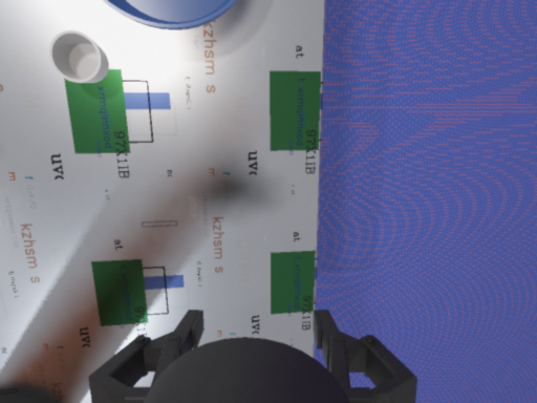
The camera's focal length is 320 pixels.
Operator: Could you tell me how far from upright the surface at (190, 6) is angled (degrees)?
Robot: 90°.
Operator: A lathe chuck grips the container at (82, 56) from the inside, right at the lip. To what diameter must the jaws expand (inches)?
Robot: 1.3 inches.
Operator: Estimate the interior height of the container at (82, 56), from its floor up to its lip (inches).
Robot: 0.9 inches.
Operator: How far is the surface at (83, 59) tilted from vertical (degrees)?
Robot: 90°.
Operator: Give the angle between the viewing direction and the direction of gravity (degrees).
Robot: 15°.
